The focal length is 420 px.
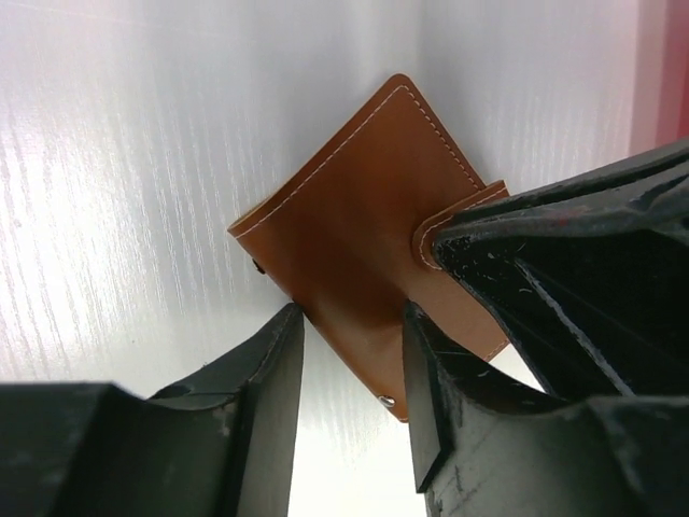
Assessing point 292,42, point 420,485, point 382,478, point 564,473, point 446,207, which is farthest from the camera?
point 382,478

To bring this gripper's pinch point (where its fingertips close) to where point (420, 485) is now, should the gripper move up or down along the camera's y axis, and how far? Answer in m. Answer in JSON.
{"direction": "down", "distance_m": 0.035}

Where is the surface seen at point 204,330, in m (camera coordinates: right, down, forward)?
(-0.051, 0.025, 0.147)

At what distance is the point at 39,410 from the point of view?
3.3 cm

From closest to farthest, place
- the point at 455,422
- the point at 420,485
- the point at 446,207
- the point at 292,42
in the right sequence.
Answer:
the point at 455,422 < the point at 420,485 < the point at 292,42 < the point at 446,207

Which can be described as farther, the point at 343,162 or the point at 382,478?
the point at 382,478

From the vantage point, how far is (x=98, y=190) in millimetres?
127

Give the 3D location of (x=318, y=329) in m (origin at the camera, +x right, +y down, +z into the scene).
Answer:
(-0.012, 0.026, 0.155)

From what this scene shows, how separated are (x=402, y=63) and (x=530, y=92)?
50mm

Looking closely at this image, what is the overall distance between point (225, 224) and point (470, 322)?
0.10 meters

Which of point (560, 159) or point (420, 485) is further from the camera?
point (560, 159)

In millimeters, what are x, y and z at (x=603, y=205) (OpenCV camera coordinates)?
(46, -10, 76)

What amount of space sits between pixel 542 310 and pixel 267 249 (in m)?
0.09

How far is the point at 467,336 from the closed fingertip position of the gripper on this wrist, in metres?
0.05

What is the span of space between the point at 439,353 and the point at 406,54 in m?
0.10

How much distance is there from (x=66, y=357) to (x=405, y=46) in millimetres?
152

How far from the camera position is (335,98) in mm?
137

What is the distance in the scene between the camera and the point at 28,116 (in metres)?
0.12

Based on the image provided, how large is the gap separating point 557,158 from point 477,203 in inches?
1.59

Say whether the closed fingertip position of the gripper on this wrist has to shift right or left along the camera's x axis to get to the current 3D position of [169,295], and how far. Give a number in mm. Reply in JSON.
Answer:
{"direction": "left", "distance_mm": 61}

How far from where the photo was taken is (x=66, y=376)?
0.457ft

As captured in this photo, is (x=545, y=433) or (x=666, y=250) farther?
(x=666, y=250)

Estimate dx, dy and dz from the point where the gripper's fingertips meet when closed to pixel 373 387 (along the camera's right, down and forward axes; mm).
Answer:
(8, 31, 16)

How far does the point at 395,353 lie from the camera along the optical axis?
0.533 ft

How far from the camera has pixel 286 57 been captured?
0.13 m

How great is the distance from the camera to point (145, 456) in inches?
1.67

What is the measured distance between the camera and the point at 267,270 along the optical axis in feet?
0.47
